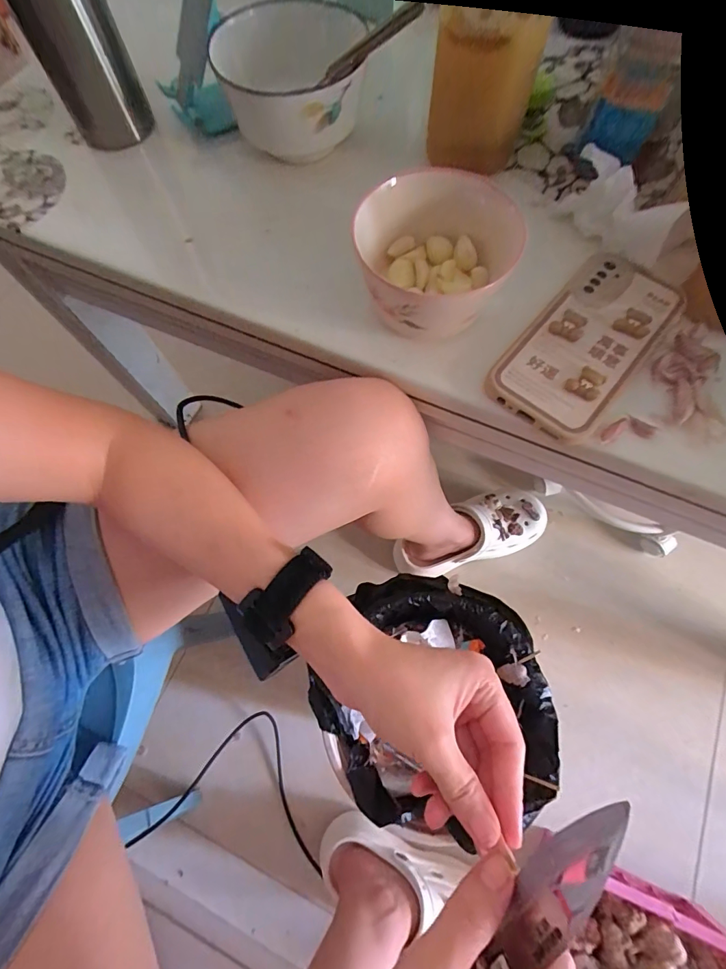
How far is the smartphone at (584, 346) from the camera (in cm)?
30.1
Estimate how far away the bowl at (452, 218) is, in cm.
30.1
